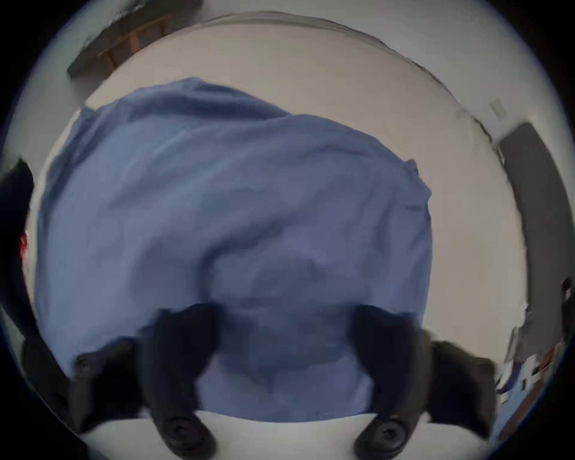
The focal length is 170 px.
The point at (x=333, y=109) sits 15 centimetres from the camera.
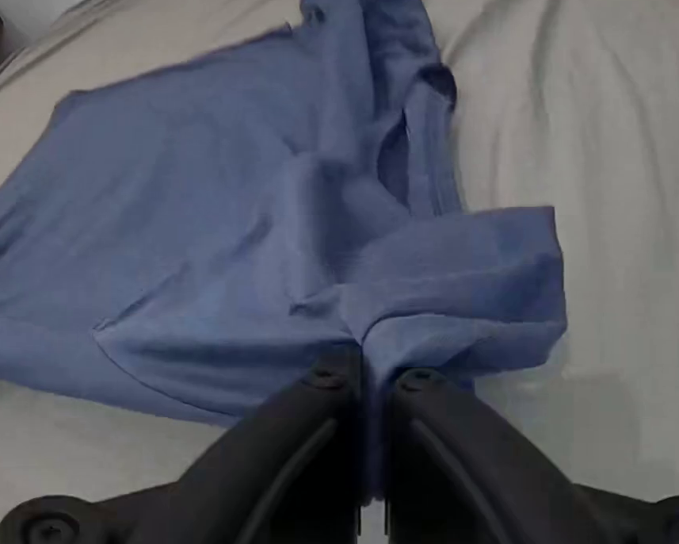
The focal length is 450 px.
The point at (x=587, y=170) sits 26 centimetres from the camera.
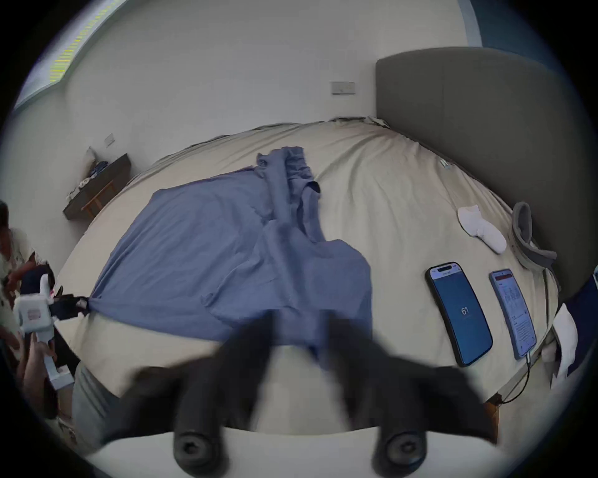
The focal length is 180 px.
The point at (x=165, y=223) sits 38 centimetres from the camera.
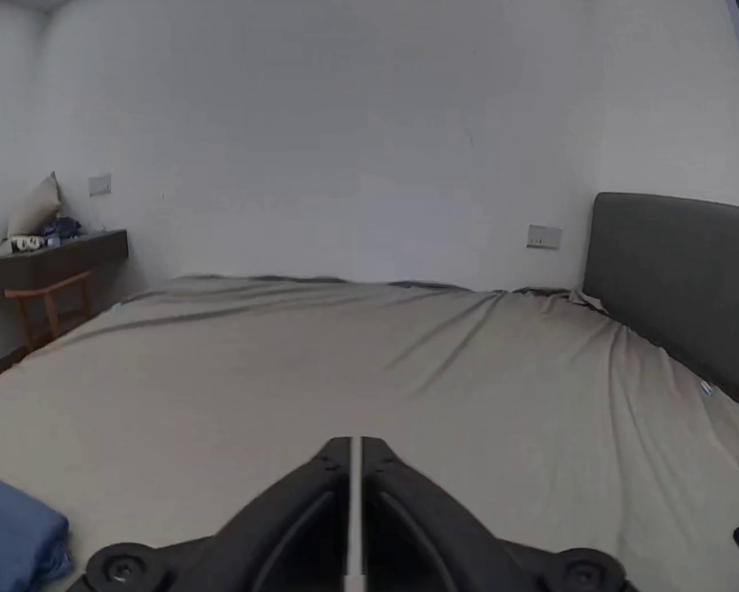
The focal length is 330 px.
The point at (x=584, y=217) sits 130 centimetres from the camera.
